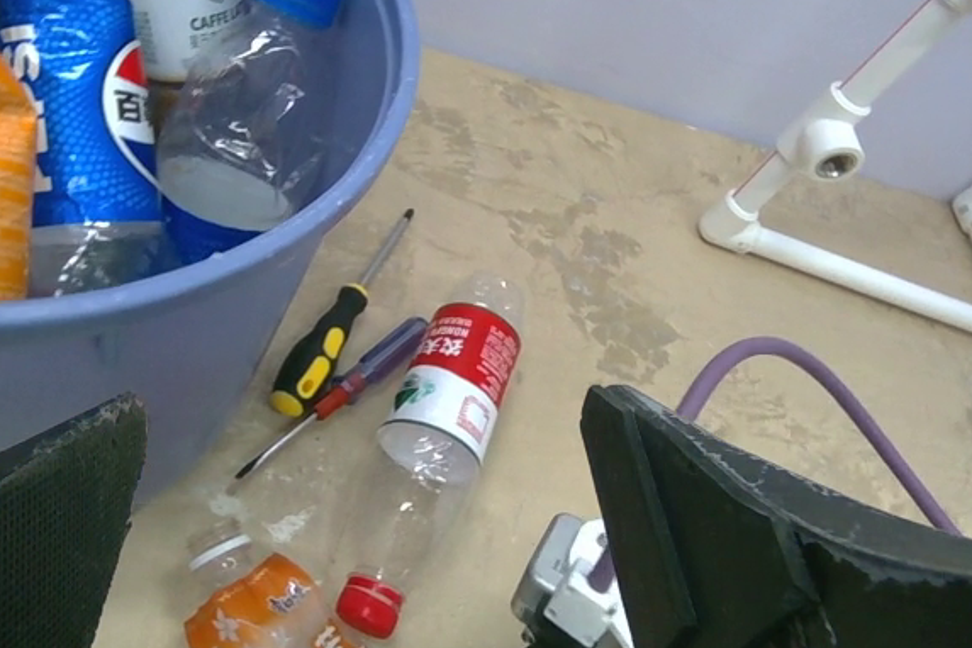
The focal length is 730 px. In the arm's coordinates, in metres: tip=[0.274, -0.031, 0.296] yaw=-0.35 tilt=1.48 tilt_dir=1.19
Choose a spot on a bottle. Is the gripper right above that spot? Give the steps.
Bottle: pixel (413, 486)
Where the gripper would land: (233, 622)
Gap right in the picture ≈ 0.086 m
Gap up in the picture ≈ 0.075 m
Picture right, in the arm's axes = (cos(yaw), sin(yaw)) = (cos(-0.35), sin(-0.35)) = (0.939, -0.343)
Picture up, in the arm's axes = (-sin(yaw), cos(yaw)) = (0.343, 0.939)
Move = gap right × picture right + gap up × picture up = 0.086 × (0.939, -0.343) + 0.075 × (0.343, 0.939) = (0.106, 0.041) m
Target = tip + move = (0.274, -0.031) + (0.106, 0.041) = (0.380, 0.010) m
Length of the move = √(0.106² + 0.041²) = 0.114 m
Lined up (within 0.02 m)? 0.114 ≥ 0.02, so no
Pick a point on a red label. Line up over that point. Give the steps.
Red label: pixel (472, 340)
Where the gripper would land: (233, 622)
Gap right in the picture ≈ 0.118 m
Gap up in the picture ≈ 0.163 m
Picture right, in the arm's axes = (cos(yaw), sin(yaw)) = (cos(-0.35), sin(-0.35)) = (0.939, -0.343)
Picture up, in the arm's axes = (-sin(yaw), cos(yaw)) = (0.343, 0.939)
Move = gap right × picture right + gap up × picture up = 0.118 × (0.939, -0.343) + 0.163 × (0.343, 0.939) = (0.167, 0.113) m
Target = tip + move = (0.274, -0.031) + (0.167, 0.113) = (0.441, 0.082) m
Length of the move = √(0.167² + 0.113²) = 0.202 m
Lined up already (within 0.02 m)? 0.202 ≥ 0.02, so no
